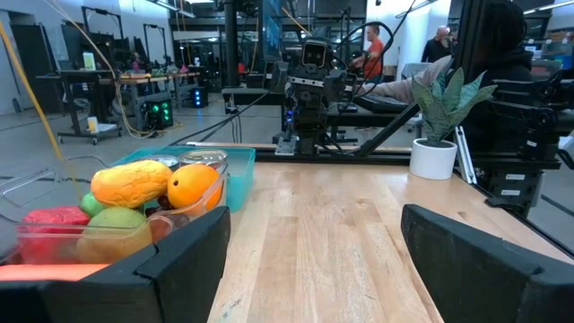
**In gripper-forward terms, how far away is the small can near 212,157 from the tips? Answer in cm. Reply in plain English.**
The fingertips would come level with the small can near 212,157 after a forward move of 40.3 centimeters.

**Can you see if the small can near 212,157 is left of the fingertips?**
yes

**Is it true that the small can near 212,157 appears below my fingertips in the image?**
No.

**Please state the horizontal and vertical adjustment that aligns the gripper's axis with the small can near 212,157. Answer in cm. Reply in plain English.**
Aligning the claw with the small can near 212,157 in gripper coordinates takes 15.2 centimeters to the left and 11.2 centimeters down.

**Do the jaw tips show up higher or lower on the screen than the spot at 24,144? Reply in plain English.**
In the image, the jaw tips appear lower than the spot at 24,144.

